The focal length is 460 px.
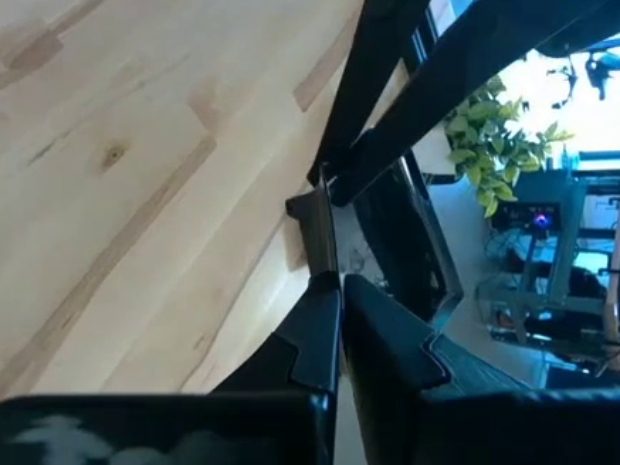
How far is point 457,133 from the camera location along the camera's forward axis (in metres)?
0.47

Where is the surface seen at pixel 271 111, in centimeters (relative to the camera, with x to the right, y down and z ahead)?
(-3.2, -10.1, 38.1)

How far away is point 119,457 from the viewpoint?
0.03 m

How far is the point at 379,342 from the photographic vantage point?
7.4 cm

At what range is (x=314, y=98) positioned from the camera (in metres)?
0.42

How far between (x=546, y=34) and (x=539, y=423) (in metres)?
0.08

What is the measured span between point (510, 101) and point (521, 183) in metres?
3.26

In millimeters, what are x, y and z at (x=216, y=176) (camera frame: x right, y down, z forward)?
(-69, -42, 340)

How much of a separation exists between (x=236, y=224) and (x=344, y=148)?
0.26 meters

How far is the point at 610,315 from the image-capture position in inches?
114.66

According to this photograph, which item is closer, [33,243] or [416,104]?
[416,104]

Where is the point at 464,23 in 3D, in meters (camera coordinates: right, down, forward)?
(0.032, -0.043, 0.094)

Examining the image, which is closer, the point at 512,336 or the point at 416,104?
the point at 416,104

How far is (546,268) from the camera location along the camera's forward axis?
3.47 m

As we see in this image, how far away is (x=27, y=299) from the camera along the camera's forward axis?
0.24 meters

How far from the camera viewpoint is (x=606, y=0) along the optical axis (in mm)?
85

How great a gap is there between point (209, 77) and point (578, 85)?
4.81 meters

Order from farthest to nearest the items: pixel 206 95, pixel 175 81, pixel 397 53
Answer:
pixel 206 95 > pixel 175 81 > pixel 397 53

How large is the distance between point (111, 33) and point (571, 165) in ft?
14.29

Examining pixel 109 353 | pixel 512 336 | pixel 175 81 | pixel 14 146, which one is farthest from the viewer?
pixel 512 336

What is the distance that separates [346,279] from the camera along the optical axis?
102 millimetres

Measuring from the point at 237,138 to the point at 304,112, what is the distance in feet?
0.28

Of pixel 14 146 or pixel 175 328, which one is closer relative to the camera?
pixel 14 146
